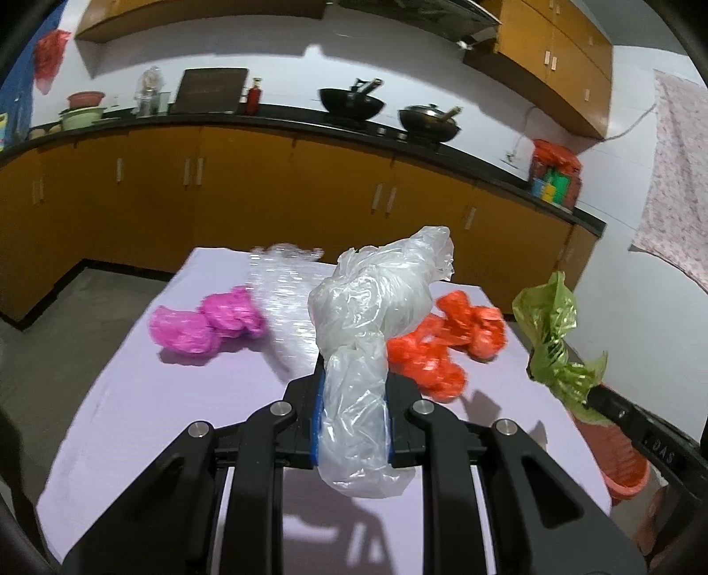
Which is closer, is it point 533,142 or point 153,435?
point 153,435

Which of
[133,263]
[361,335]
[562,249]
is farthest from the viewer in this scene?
[562,249]

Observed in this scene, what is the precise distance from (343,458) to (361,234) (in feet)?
3.491

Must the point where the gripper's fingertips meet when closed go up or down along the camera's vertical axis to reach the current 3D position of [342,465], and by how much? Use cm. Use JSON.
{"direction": "down", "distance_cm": 1.9}

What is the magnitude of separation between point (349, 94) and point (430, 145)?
0.476m

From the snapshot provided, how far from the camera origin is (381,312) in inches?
4.08

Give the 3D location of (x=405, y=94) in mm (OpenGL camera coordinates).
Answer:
(296, 1106, -1258)

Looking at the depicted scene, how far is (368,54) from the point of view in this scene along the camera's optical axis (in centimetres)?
110.7

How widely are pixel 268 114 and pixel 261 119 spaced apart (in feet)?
1.872

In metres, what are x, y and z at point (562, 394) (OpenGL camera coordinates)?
(0.167, -0.085, -0.157)

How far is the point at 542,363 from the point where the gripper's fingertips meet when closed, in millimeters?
149

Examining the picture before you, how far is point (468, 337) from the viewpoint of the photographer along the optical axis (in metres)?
0.355

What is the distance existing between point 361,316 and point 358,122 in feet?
4.088

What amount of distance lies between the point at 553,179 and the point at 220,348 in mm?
2076

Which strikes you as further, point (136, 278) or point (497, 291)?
point (497, 291)

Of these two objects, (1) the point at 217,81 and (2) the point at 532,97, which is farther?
(2) the point at 532,97

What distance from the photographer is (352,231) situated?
1087mm

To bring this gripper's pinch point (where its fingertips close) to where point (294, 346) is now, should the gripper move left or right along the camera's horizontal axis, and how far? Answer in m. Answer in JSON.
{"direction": "left", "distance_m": 0.049}

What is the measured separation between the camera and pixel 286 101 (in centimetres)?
121.1

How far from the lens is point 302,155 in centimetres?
90.4

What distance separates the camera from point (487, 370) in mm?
337

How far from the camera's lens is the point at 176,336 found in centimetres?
21.9

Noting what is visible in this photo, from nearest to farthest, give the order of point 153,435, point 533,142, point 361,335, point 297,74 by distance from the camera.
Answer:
1. point 361,335
2. point 153,435
3. point 297,74
4. point 533,142

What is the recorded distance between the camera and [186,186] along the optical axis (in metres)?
0.884

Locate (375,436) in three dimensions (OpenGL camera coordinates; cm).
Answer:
(0.7, -4.6, -7.5)

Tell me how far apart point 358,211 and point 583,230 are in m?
1.404

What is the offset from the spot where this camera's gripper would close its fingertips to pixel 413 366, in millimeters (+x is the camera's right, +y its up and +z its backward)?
(64, -48, -145)
